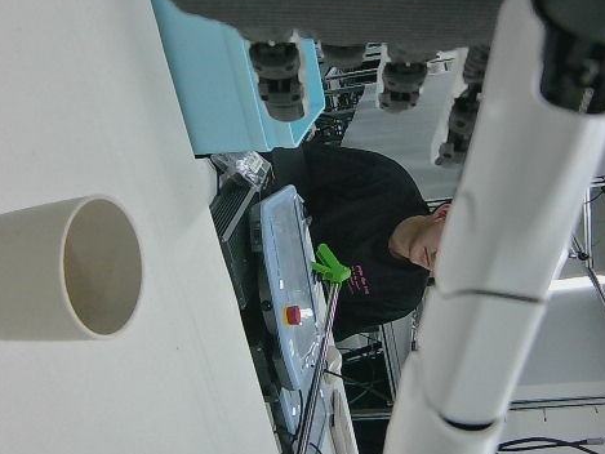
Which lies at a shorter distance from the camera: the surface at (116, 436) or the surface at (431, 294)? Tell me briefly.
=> It looks like the surface at (431, 294) is nearer.
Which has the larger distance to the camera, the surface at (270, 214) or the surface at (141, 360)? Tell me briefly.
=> That's the surface at (270, 214).
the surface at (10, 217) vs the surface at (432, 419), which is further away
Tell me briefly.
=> The surface at (10, 217) is the farther one.
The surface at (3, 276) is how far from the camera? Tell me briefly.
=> 30.8 centimeters, roughly.
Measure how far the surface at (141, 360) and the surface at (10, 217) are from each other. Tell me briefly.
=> About 25.9 centimeters.
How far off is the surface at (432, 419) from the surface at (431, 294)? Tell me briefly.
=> ~2.2 centimeters
